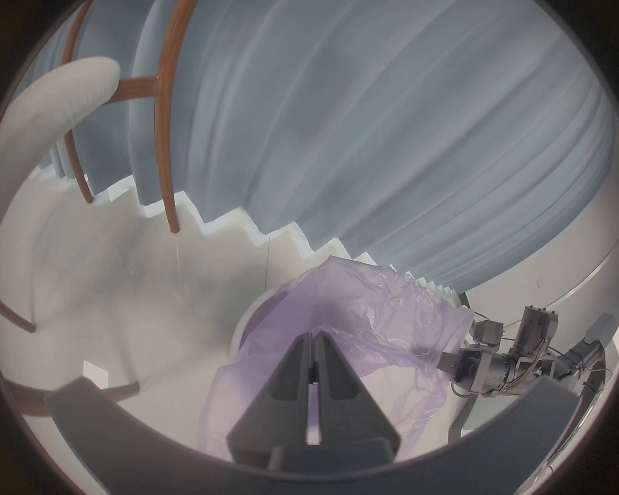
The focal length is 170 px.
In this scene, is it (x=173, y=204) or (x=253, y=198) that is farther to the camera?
(x=253, y=198)

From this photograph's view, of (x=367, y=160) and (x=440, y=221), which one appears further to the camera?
(x=440, y=221)

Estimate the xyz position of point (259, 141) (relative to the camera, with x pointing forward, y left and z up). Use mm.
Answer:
(342, 116, 249)

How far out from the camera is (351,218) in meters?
0.476

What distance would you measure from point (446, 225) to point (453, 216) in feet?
0.206

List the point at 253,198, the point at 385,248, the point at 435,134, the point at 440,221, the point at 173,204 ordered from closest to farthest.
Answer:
the point at 435,134
the point at 173,204
the point at 253,198
the point at 440,221
the point at 385,248

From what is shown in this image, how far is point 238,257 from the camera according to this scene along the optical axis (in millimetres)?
482

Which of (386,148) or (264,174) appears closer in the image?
(386,148)

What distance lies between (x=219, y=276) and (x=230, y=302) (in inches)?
3.05

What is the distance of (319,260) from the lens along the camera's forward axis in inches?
25.60

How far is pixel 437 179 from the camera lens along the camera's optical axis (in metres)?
0.416

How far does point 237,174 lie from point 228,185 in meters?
0.036

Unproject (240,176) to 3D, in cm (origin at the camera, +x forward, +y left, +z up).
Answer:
(39.9, 18.0, 18.8)

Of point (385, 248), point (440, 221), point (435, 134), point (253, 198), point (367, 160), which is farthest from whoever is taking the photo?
point (385, 248)

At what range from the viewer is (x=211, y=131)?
25.6cm

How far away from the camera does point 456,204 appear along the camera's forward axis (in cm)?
48.3

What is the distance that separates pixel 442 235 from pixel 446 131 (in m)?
0.547

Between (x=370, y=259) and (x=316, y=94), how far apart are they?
2.382 feet

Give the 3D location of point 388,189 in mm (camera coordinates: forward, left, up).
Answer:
(382, -196, 146)

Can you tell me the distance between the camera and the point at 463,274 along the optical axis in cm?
102.9

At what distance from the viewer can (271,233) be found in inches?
23.39

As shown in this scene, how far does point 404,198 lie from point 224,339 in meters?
0.675

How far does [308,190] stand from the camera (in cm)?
45.9
